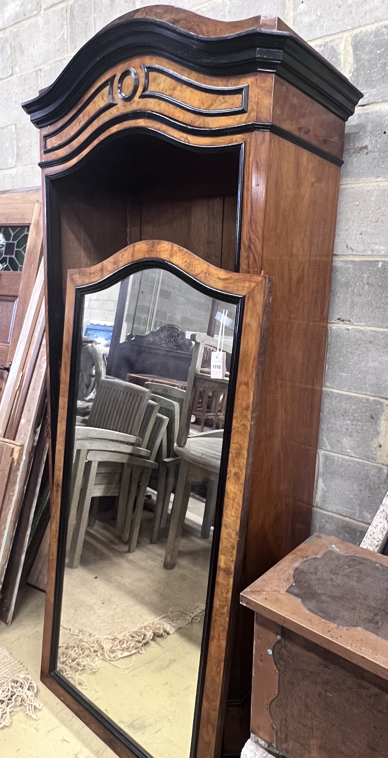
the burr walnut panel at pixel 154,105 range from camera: 1835 millimeters
